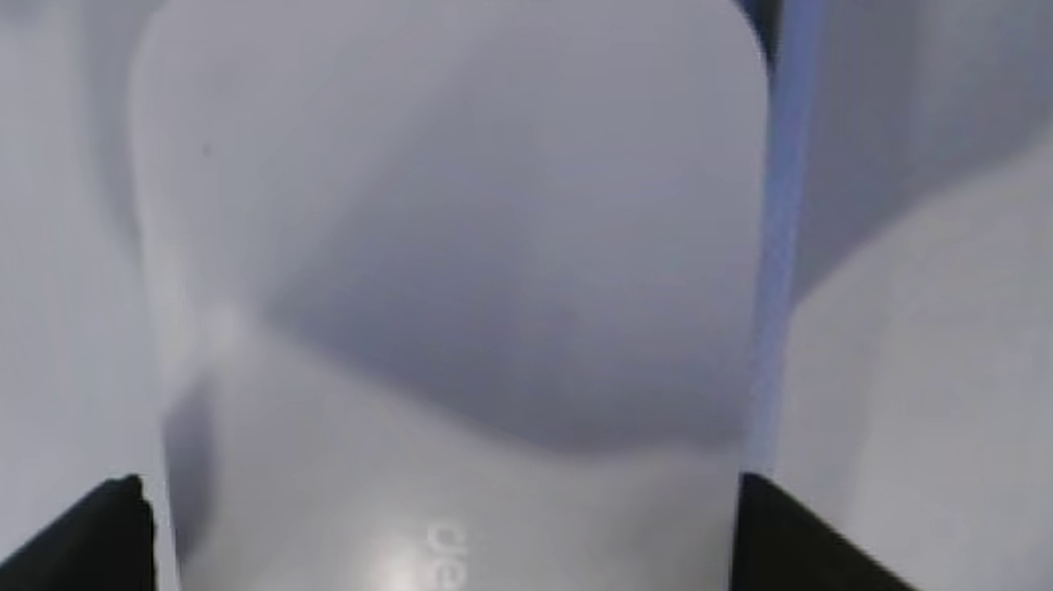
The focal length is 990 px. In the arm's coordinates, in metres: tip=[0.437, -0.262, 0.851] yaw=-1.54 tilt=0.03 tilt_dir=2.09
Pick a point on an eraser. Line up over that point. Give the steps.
Eraser: at (448, 287)
Where the gripper would land: (422, 538)
Error right in the picture ≈ 0.002 m
Error up in the picture ≈ 0.035 m
Picture right, in the arm's axes = (cos(yaw), sin(yaw)) = (cos(-1.54), sin(-1.54)) = (0.031, -1.000)
Picture up, in the arm's axes = (-sin(yaw), cos(yaw)) = (1.000, 0.031)
Move = error right · picture right + error up · picture up = 0.002 · (0.031, -1.000) + 0.035 · (1.000, 0.031) = (0.035, -0.001) m
Target = tip + move = (0.437, -0.262) + (0.035, -0.001) = (0.472, -0.263) m
Distance to move = √(0.035² + (-0.001)²) = 0.035 m
Lined up before the move (within 0.02 m)? 0.035 ≥ 0.02, so no
